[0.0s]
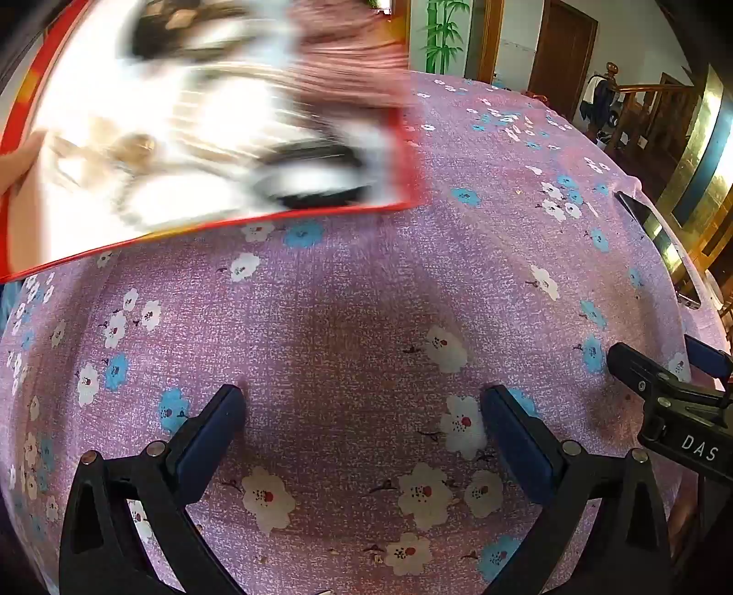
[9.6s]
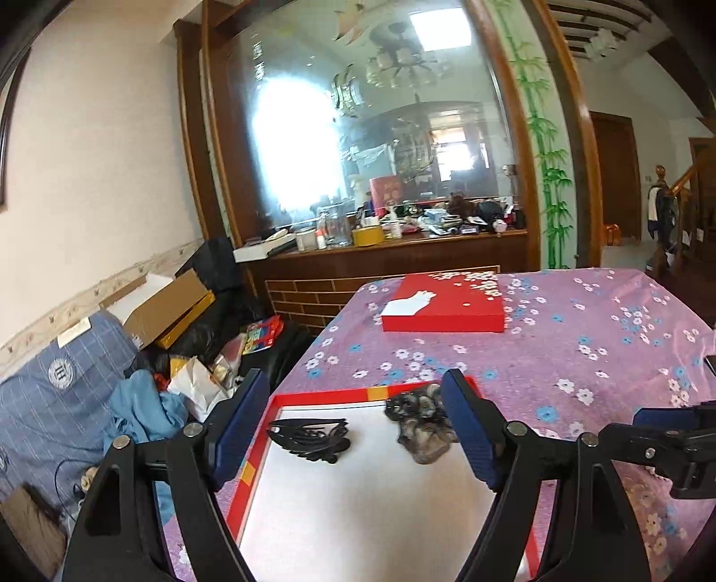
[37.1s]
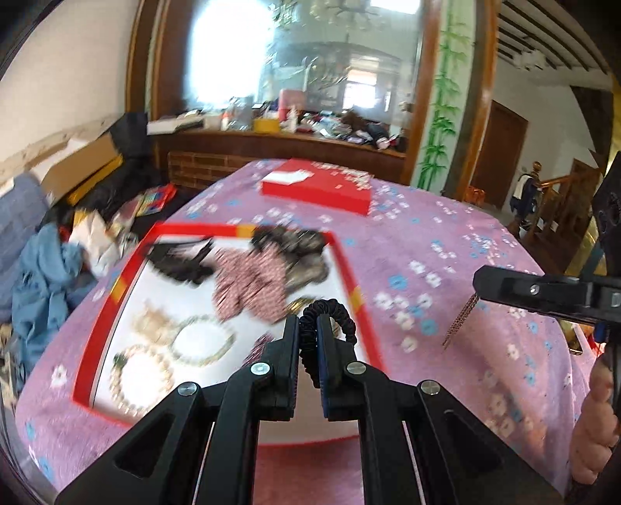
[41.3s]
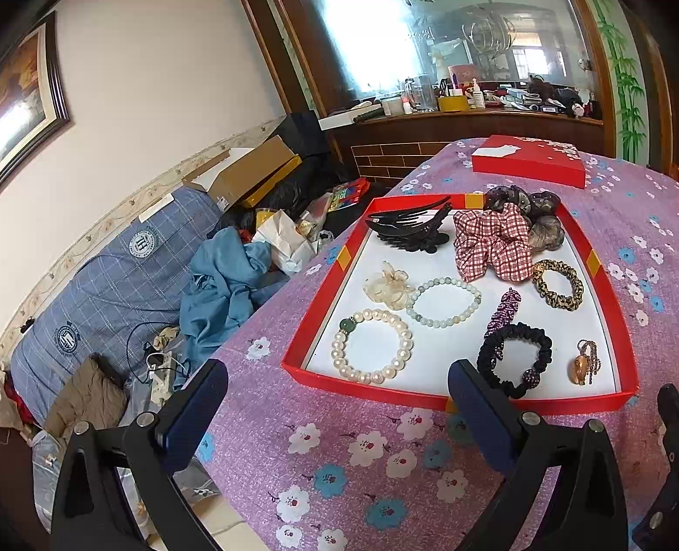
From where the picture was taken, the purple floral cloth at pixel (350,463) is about 5 inches away.
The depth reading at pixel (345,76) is 44 inches.
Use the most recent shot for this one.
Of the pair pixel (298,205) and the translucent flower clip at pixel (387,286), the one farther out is pixel (298,205).
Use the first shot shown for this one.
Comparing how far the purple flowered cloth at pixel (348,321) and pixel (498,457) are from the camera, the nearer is pixel (498,457).
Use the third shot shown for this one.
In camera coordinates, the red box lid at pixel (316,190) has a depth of 19 inches.
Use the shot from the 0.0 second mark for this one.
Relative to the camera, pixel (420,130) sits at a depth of 10 inches.
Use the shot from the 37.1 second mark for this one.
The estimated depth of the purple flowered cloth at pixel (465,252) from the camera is 17 inches.
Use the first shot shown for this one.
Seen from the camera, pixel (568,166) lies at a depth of 10 inches.
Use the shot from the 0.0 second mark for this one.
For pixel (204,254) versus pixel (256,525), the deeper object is pixel (204,254).
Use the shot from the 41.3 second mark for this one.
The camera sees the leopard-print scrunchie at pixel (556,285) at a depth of 7 inches.
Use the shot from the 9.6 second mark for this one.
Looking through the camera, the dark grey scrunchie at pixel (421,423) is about 10 inches away.
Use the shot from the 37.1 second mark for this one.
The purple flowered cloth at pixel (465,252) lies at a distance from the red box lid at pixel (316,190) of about 13 inches.
